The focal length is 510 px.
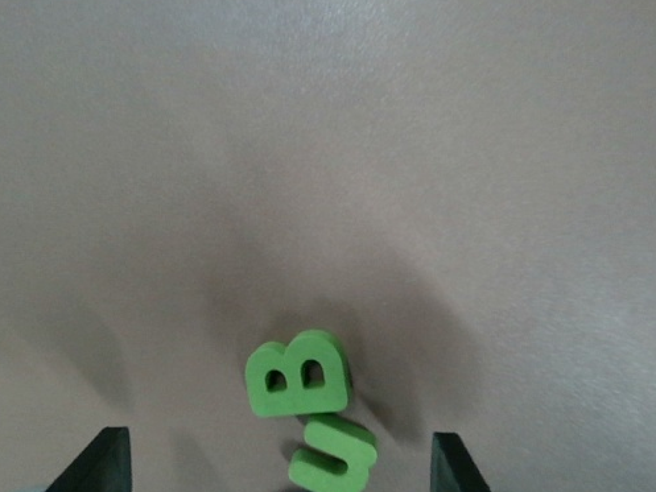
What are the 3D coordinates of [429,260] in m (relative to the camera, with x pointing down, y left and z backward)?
(0.004, -0.030, -0.153)

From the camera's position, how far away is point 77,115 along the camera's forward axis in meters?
0.160

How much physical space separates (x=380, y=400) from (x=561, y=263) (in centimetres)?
6.8

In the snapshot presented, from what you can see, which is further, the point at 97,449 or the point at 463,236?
the point at 463,236

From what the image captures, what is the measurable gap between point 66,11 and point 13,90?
3.1 cm

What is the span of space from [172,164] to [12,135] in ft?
0.182

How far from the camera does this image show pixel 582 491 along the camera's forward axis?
0.516 ft

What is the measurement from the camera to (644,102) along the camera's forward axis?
0.141 m

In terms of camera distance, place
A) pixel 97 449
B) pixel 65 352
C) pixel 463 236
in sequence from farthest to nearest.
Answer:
pixel 65 352 > pixel 463 236 > pixel 97 449

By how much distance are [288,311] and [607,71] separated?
11.3 centimetres

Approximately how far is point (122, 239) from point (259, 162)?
0.052m

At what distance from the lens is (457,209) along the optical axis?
5.92 inches

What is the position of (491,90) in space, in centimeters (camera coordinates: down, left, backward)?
(-4.3, -4.6, -14.5)

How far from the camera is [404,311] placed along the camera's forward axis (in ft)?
0.513

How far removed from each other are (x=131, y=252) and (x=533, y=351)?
0.129m

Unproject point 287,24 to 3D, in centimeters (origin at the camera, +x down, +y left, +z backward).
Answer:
(-6.4, 1.2, -14.9)

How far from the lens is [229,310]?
163mm

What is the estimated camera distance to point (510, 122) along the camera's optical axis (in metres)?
0.146

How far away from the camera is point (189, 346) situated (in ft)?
0.546

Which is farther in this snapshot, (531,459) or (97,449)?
(531,459)

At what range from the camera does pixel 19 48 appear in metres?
0.160

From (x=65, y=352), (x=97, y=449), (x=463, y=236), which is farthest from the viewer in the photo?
(x=65, y=352)
